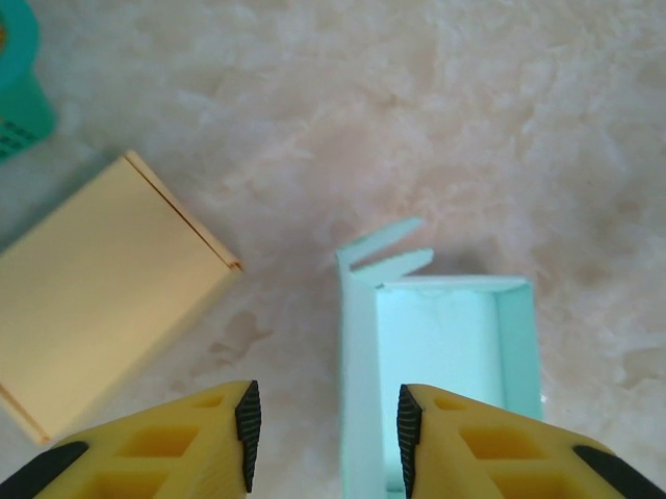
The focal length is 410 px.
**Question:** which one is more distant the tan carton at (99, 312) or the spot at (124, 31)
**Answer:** spot at (124, 31)

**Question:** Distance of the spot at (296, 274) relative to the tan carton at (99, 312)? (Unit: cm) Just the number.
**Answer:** 12.9

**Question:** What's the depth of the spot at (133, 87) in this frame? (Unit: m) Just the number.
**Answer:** 0.309

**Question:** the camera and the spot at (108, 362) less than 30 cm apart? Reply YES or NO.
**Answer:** YES.

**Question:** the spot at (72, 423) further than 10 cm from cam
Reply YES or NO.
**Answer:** YES.

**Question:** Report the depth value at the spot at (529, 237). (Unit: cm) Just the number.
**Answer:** 32.4

